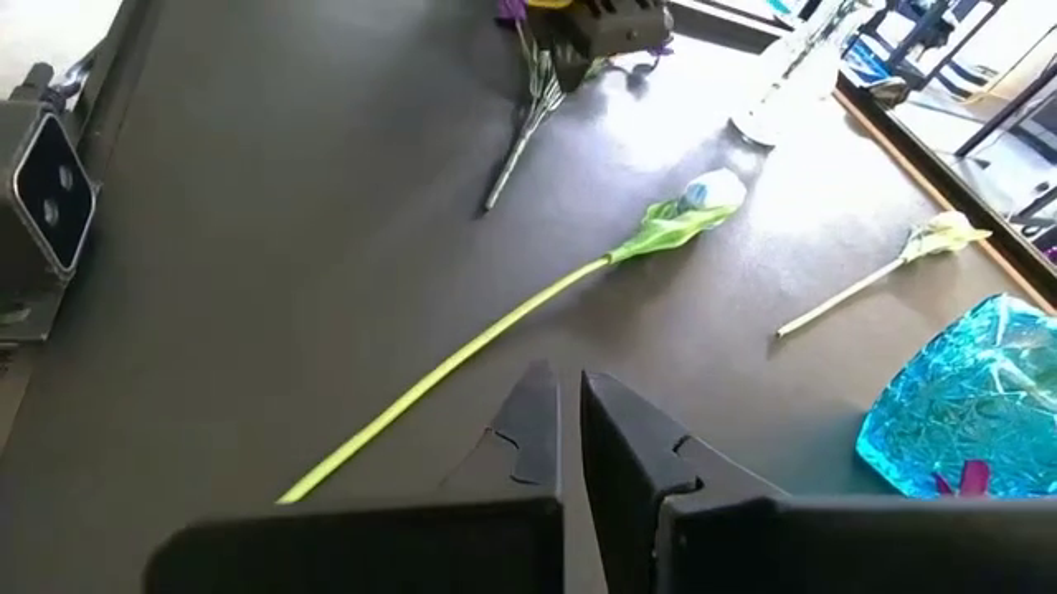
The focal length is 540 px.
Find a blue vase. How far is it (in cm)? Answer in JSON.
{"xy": [963, 410], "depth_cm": 24.7}
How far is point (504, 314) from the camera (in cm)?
26.2
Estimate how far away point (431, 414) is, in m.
0.216
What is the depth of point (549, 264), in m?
0.296
